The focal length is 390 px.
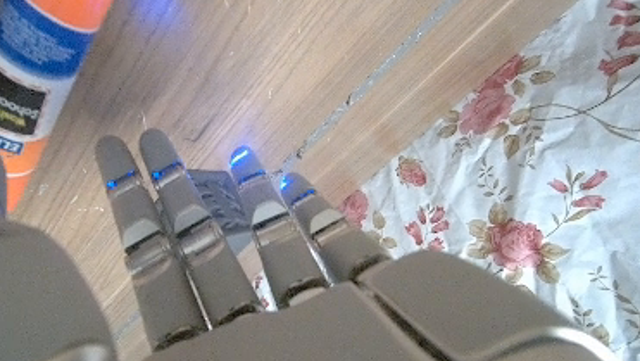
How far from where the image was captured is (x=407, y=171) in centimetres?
58.2

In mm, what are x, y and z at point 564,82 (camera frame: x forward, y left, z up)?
(517, -261, 95)

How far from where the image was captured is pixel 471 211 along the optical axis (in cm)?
53.7

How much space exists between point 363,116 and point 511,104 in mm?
237

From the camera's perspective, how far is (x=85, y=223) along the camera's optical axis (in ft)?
0.735

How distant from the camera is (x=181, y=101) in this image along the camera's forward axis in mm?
203

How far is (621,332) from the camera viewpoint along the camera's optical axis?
1.529 feet

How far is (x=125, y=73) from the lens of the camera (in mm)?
164

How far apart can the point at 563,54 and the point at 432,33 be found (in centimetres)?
25.9

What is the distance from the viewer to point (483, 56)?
475 mm

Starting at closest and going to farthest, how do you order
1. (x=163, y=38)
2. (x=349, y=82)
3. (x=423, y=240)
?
(x=163, y=38) → (x=349, y=82) → (x=423, y=240)

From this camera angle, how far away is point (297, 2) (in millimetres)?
209

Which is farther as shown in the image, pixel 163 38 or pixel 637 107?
pixel 637 107

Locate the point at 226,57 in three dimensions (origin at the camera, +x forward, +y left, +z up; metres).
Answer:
(0.202, 0.050, 0.058)

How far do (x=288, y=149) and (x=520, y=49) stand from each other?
13.64 inches

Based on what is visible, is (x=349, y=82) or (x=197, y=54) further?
(x=349, y=82)

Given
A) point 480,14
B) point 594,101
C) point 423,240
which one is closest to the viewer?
point 480,14

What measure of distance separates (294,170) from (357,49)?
0.131 meters

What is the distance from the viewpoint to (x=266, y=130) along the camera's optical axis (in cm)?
28.9

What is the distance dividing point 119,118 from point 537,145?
0.473 metres

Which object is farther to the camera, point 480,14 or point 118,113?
point 480,14

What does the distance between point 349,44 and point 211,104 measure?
0.339 ft

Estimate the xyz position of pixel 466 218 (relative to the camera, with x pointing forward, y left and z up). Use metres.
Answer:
(0.538, -0.176, -0.047)
